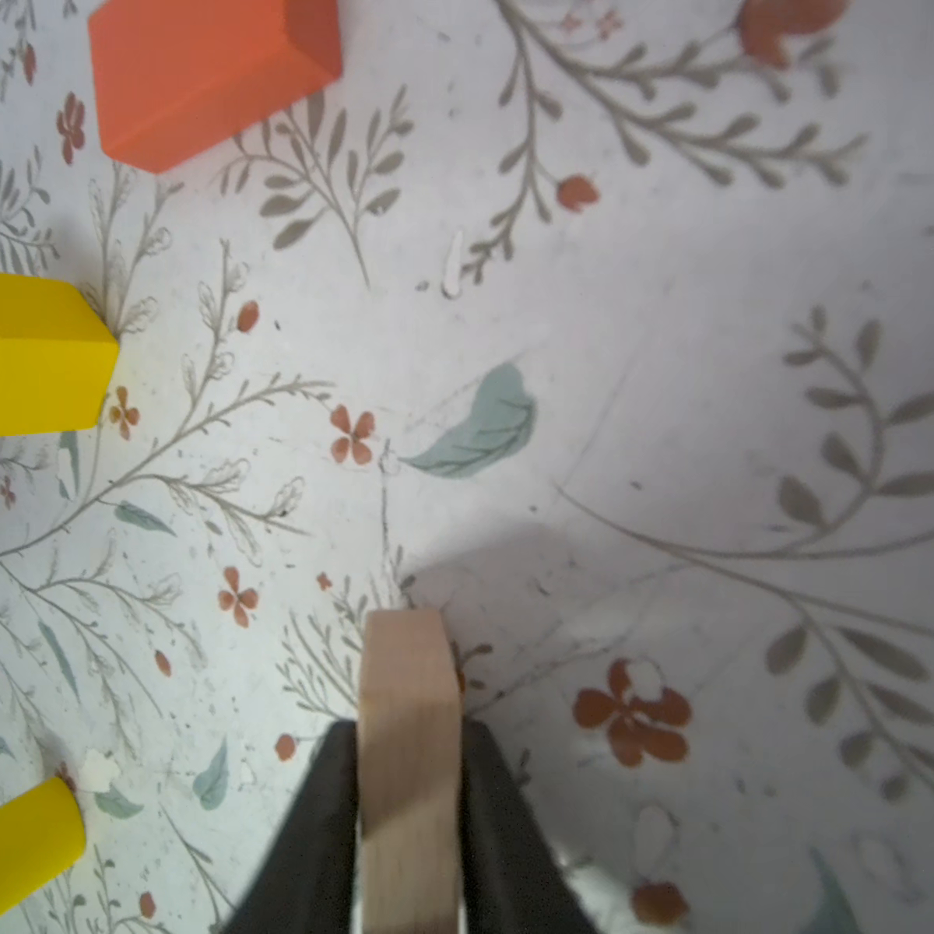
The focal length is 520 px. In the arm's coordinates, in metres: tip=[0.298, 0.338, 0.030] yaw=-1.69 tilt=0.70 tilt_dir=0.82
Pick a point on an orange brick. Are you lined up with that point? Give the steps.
Orange brick: pixel (208, 72)
Going straight down, the gripper lands at: (435, 721)
Error right in the picture ≈ -0.037 m
Error up in the picture ≈ 0.118 m
Picture right, in the arm's axes = (cos(yaw), sin(yaw)) = (cos(-1.69), sin(-1.69)) = (-0.119, -0.993)
Picture up, in the arm's axes = (-sin(yaw), cos(yaw)) = (0.993, -0.119)
Move = error right * picture right + error up * picture up = -0.037 * (-0.119, -0.993) + 0.118 * (0.993, -0.119) = (0.122, 0.023) m
New position = tip + move = (0.298, 0.338) + (0.122, 0.023) = (0.420, 0.361) m
Distance to move = sqrt(0.122^2 + 0.023^2) = 0.124 m
Lined up (within 0.02 m)? 0.124 >= 0.02, so no
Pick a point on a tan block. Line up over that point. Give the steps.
Tan block: pixel (409, 728)
Going straight down, the gripper lands at: (435, 721)
Error right in the picture ≈ 0.012 m, after correcting for the viewing angle (in raw pixels, the point is left of the landing spot)
Error up in the picture ≈ 0.016 m
Picture right, in the arm's axes = (cos(yaw), sin(yaw)) = (cos(-1.69), sin(-1.69)) = (-0.119, -0.993)
Picture up, in the arm's axes = (-sin(yaw), cos(yaw)) = (0.993, -0.119)
Move = error right * picture right + error up * picture up = 0.012 * (-0.119, -0.993) + 0.016 * (0.993, -0.119) = (0.014, -0.014) m
New position = tip + move = (0.298, 0.338) + (0.014, -0.014) = (0.312, 0.324) m
Distance to move = sqrt(0.014^2 + (-0.014)^2) = 0.01980 m
Lined up to begin with (within 0.02 m)? 0.01980 < 0.02, so yes
